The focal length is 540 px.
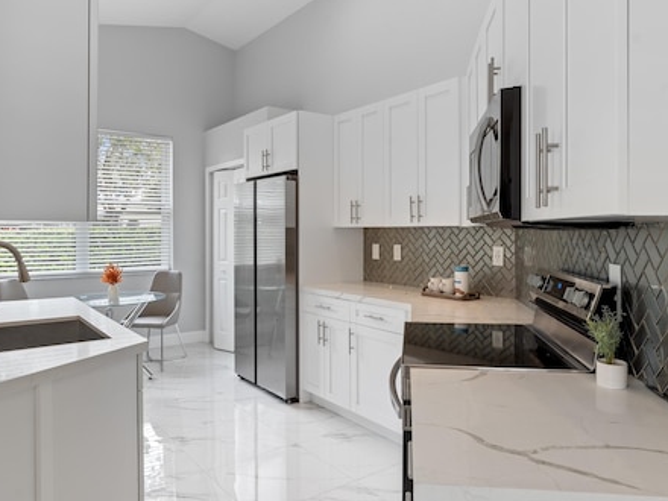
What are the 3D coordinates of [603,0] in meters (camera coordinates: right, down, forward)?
(0.49, -0.46, 0.97)

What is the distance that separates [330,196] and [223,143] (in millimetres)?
1949

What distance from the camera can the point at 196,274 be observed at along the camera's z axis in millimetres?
5978

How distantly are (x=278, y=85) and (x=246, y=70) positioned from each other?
79 centimetres

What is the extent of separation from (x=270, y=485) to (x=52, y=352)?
1353 mm

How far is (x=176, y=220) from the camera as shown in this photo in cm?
582

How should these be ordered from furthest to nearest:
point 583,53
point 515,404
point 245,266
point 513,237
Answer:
point 245,266
point 513,237
point 515,404
point 583,53

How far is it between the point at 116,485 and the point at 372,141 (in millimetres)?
2597

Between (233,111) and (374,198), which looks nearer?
(374,198)

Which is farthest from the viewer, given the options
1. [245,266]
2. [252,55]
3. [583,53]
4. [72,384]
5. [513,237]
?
[252,55]

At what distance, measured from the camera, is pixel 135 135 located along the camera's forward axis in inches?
218

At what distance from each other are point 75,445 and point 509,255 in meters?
2.42

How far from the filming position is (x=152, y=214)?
570 cm

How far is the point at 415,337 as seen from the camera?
2.15 metres

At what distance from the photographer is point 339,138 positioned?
4.08 meters

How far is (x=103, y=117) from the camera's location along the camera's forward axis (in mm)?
5414

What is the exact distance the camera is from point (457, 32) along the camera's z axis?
349 centimetres

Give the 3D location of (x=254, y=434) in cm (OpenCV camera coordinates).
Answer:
(-49, 114, 342)

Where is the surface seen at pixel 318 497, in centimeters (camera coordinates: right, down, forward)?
(-7, 116, 261)

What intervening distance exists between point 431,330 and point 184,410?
231cm

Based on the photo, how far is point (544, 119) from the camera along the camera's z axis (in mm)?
1315

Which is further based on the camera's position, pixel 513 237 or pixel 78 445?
pixel 513 237

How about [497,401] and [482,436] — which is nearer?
[482,436]
